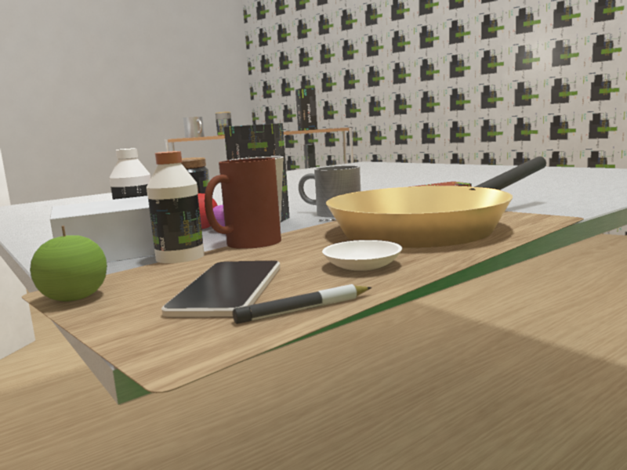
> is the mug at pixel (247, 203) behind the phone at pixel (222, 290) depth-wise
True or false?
true
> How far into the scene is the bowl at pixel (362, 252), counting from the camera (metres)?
Close to 0.578 meters.
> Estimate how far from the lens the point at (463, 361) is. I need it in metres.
Roughly 1.710 meters from the viewpoint.
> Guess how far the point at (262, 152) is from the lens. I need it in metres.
The depth is 0.817 meters.
